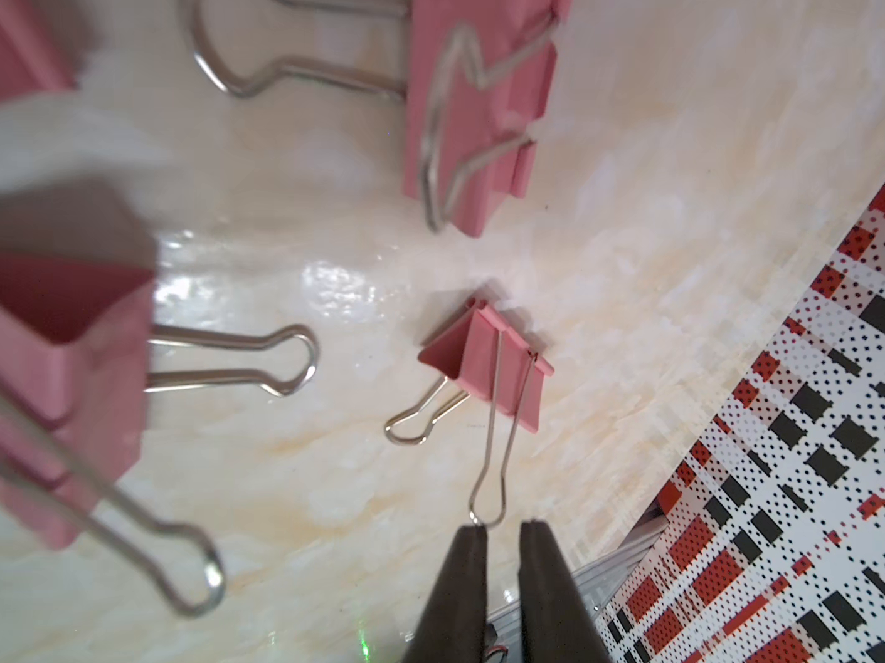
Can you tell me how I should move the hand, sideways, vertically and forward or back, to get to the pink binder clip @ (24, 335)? Left by 0.073 m, up by 0.057 m and back by 0.006 m.
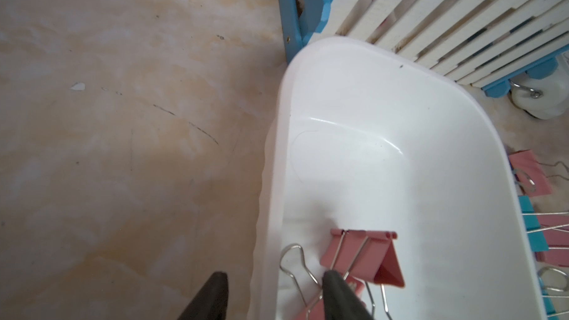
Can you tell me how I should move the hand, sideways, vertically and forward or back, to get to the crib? Right by 0.192 m, up by 0.104 m and forward by 0.158 m.
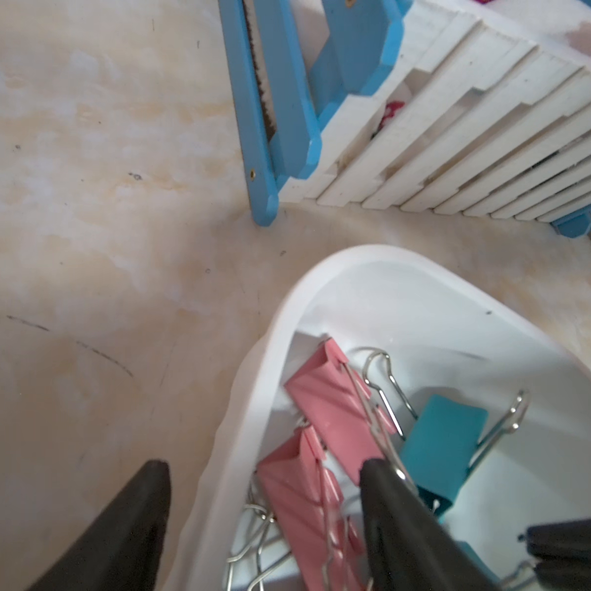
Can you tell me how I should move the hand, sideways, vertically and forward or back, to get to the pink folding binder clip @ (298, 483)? Right by 0.014 m, down by 0.026 m and forward by 0.017 m.
